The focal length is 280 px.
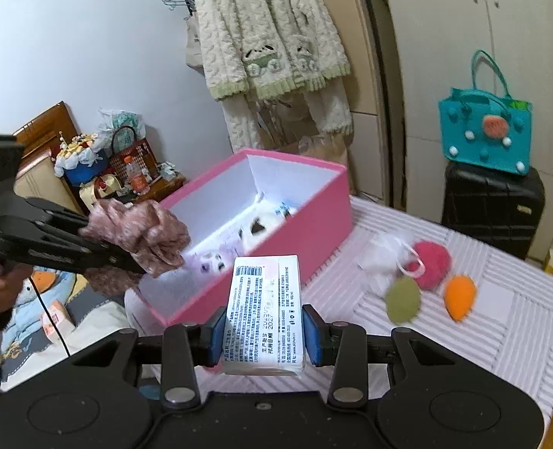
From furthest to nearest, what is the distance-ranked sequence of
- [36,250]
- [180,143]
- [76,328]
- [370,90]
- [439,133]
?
[180,143], [370,90], [439,133], [76,328], [36,250]

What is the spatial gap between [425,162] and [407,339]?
1.10 metres

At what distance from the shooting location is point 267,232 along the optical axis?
0.35 m

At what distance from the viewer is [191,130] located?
1.47m

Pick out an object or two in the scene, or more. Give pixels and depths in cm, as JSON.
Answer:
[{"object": "soft white tissue packet", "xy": [264, 313], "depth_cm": 13.3}]

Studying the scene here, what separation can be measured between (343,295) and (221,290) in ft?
0.52

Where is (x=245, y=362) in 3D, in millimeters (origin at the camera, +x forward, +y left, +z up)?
(113, 13, -59)

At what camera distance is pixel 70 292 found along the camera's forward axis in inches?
32.08

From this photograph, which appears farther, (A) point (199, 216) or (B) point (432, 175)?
(B) point (432, 175)

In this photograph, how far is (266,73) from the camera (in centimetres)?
89.6

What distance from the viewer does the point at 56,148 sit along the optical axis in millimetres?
964

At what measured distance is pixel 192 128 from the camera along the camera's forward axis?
1.47m

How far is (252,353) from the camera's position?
11.6 centimetres

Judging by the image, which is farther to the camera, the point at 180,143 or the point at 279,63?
the point at 180,143

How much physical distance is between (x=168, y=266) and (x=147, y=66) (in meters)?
1.38

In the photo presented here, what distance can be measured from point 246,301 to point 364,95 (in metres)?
1.24

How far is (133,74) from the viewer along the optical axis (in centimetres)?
115.0

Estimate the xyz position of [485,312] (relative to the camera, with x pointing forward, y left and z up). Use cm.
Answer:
(25.8, -24.8, -9.7)
